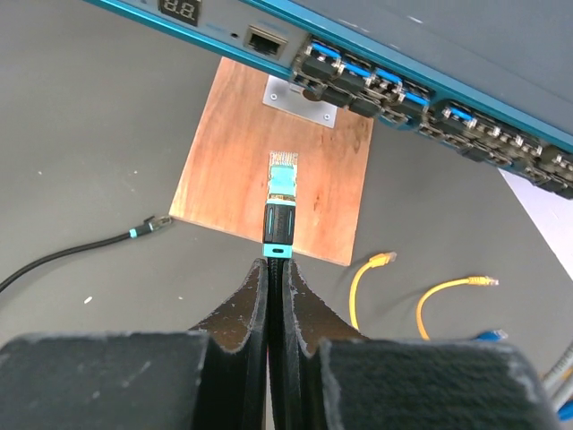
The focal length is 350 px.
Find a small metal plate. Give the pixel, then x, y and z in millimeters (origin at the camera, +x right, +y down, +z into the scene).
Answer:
[299, 105], at (17, -147, 457)

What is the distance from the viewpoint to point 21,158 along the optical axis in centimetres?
36.0

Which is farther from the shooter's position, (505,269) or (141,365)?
(505,269)

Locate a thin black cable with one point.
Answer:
[278,235]

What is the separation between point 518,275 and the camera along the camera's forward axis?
0.521 metres

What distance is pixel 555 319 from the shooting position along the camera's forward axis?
0.524 meters

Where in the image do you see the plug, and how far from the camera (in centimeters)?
(283, 175), 13.8 centimeters

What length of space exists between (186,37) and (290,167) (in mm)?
73

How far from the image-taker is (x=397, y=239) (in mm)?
471

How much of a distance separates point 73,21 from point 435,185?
0.512 metres

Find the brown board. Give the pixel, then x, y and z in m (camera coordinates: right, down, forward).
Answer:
(235, 166), at (-0.061, -0.061, 0.415)

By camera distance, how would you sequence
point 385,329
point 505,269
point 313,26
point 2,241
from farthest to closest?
point 505,269
point 385,329
point 2,241
point 313,26

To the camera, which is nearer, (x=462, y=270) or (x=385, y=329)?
(x=385, y=329)

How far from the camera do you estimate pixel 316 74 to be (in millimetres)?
140

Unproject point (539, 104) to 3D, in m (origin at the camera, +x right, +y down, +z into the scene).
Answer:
(0.116, -0.052, 0.158)

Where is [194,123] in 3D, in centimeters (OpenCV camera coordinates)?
(-11.1, -11.4, 42.2)

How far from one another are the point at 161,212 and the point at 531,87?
1.131ft

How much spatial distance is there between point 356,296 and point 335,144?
19.8cm

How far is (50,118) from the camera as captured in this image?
1.235 feet

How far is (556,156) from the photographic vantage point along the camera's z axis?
0.563 feet

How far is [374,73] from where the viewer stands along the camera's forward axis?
140 millimetres

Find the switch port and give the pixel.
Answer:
(266, 39)
